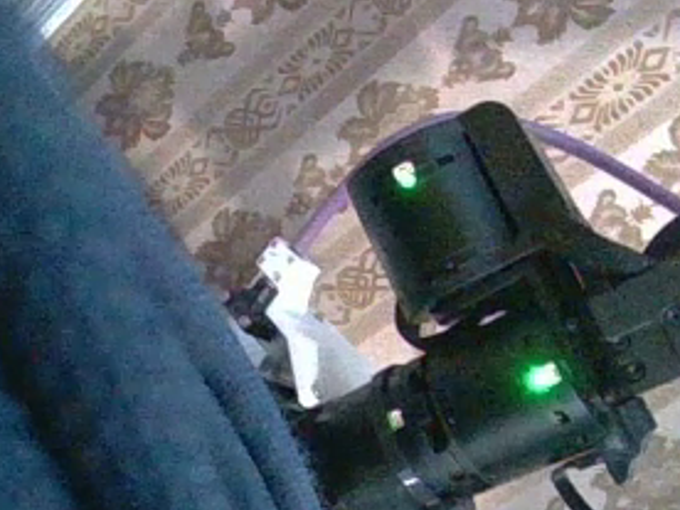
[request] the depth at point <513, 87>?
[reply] 64.0 centimeters or so.
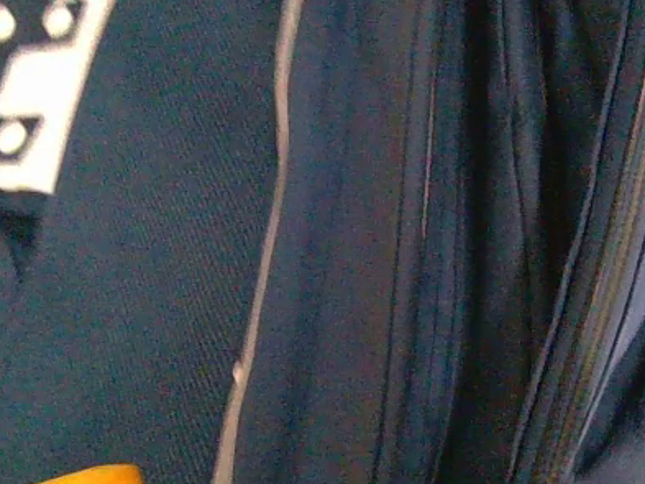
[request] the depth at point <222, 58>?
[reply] 24.3 centimeters or so.
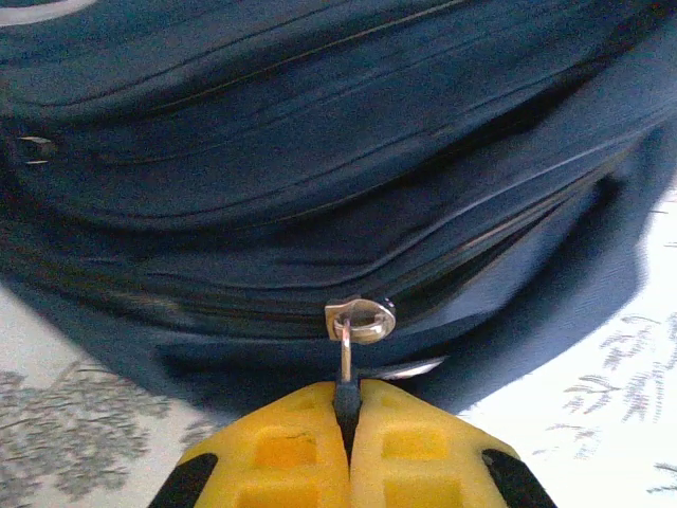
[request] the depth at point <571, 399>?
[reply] 16.7 centimeters or so.
